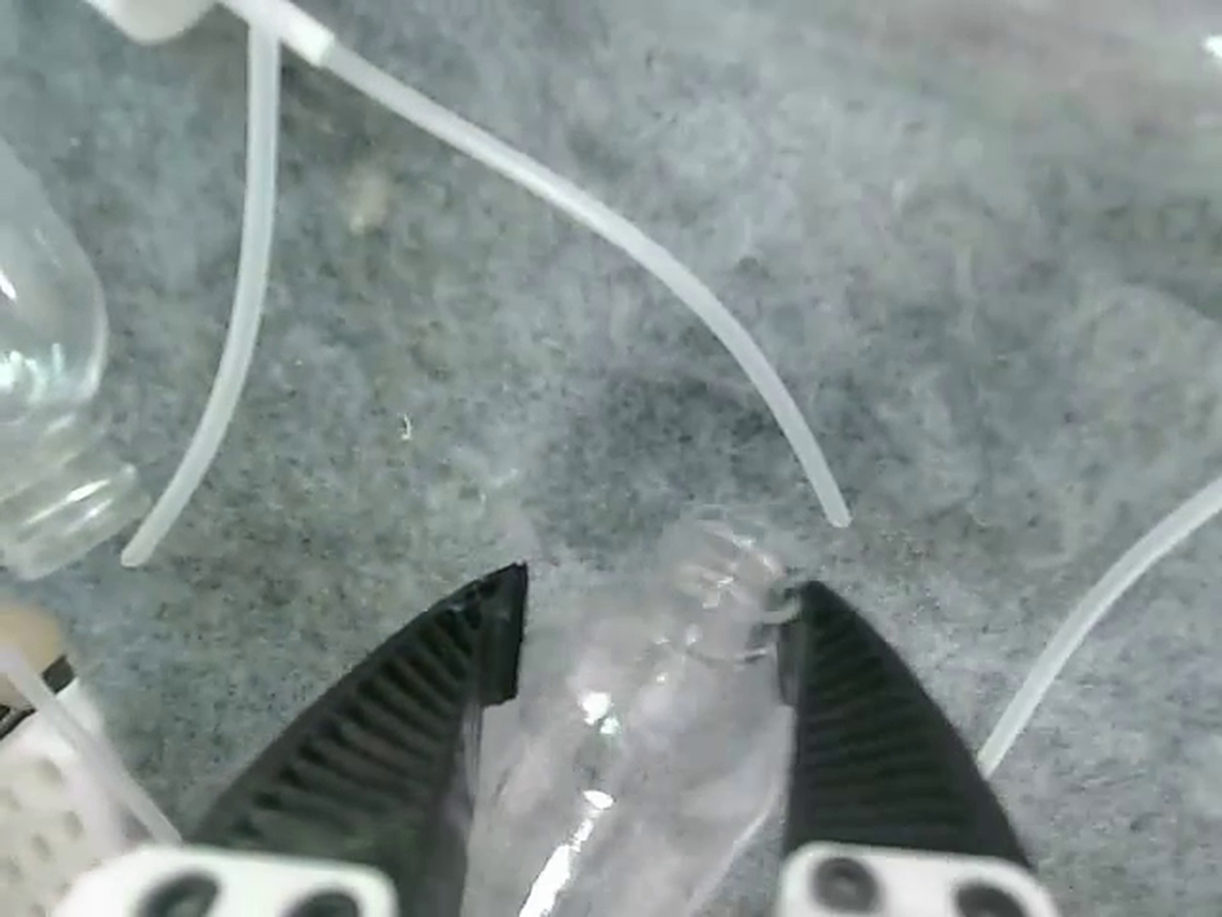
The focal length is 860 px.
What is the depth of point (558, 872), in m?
0.16
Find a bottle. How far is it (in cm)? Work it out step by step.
Pixel: (646, 772)
Edge pixels: (555, 690), (758, 822)
Size in pixels = sqrt((758 - 555)**2 + (822 - 690)**2) = 242 px
Real size ~ 4.5 cm
Distance = focal length * real size / size in pixels = 860 * 4.5 / 242 = 16.0 cm
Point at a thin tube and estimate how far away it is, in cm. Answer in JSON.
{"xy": [264, 48], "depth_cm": 11.3}
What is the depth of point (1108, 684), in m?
0.14
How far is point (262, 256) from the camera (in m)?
0.12
